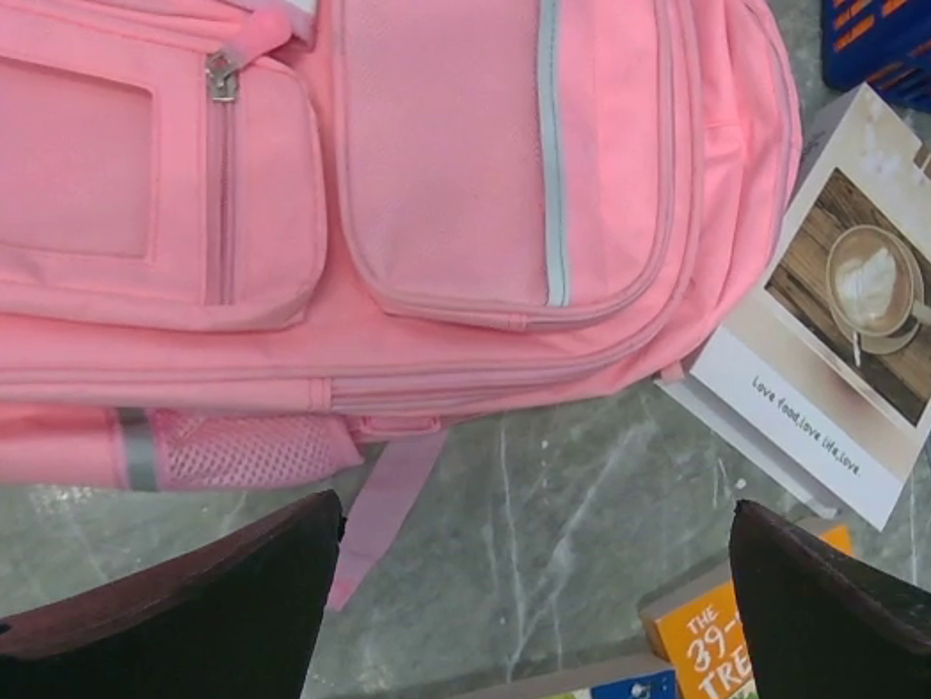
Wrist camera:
What's the sideways correction so the jaws line up with the bag at pixel 432,214? Reply in plain English.
Answer: Taken left-right from the claw, the bag at pixel 432,214 is located 0.049 meters to the left.
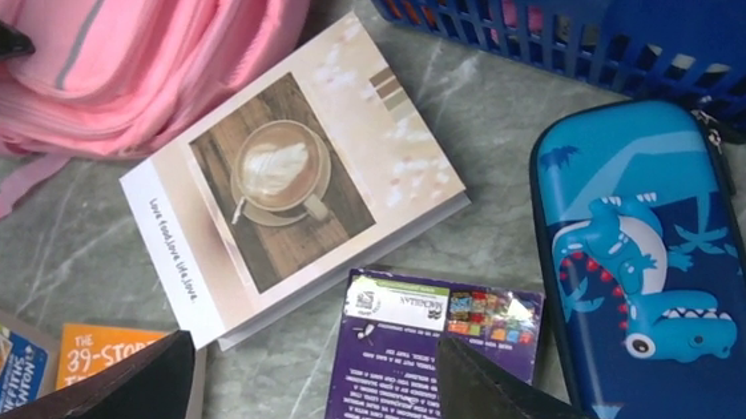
What's the sideways correction so the jaws line up with the blue case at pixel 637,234? Reply in plain English.
Answer: Taken left-right from the claw, the blue case is located 0.176 meters to the right.
